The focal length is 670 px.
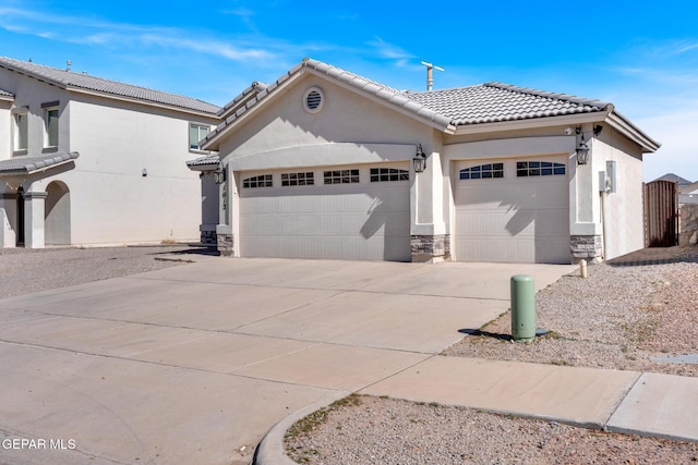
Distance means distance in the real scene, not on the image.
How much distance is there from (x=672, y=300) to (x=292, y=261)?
981 centimetres

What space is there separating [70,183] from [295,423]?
24.0 meters

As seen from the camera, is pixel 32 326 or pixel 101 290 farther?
pixel 101 290

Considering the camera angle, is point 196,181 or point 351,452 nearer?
point 351,452

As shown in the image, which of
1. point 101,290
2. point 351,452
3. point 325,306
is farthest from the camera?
point 101,290

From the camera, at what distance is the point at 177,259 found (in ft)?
62.7

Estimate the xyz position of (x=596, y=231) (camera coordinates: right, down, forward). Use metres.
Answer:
(5.44, -0.02, 14.80)

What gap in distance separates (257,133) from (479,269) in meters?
7.66

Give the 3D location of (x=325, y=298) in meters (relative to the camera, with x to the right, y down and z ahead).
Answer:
(-0.43, 1.23, 12.39)

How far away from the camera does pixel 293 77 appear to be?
17844mm

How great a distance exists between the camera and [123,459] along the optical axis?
539 centimetres

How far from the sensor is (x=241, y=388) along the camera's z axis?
23.2 feet

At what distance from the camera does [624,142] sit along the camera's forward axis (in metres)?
19.0

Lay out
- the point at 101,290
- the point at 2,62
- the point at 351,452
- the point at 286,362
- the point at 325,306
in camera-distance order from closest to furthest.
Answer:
the point at 351,452
the point at 286,362
the point at 325,306
the point at 101,290
the point at 2,62

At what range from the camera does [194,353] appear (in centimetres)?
878

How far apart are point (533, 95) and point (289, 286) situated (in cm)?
813

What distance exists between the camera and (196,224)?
107ft

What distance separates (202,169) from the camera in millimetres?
23938

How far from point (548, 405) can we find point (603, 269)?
890 cm

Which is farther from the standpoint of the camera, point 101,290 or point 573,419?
point 101,290

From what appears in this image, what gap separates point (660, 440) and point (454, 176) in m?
12.0

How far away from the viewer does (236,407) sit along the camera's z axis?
644 cm

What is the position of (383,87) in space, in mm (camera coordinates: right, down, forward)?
(951, -4015, 18609)
